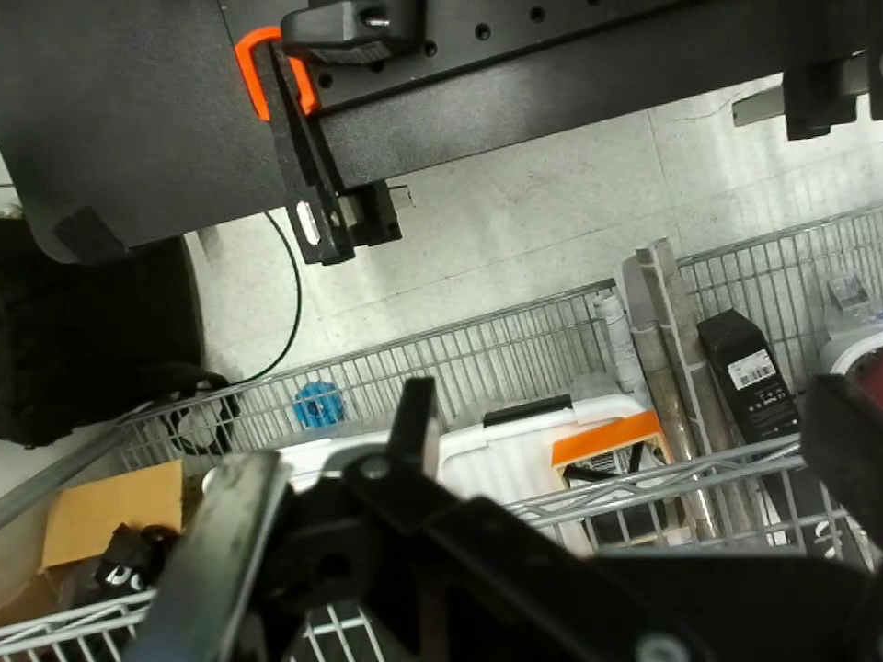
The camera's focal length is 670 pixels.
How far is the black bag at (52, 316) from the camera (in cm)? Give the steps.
Real size ~ 27.2 cm
Edges: (21, 215), (86, 425)
Size in pixels = sqrt((86 - 21)**2 + (425 - 215)**2) = 220 px
Depth = focal length * real size / size in pixels = 670 * 27.2 / 220 = 82.8 cm
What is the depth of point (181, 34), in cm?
32.6
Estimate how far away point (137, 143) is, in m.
0.343
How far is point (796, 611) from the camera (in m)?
0.082
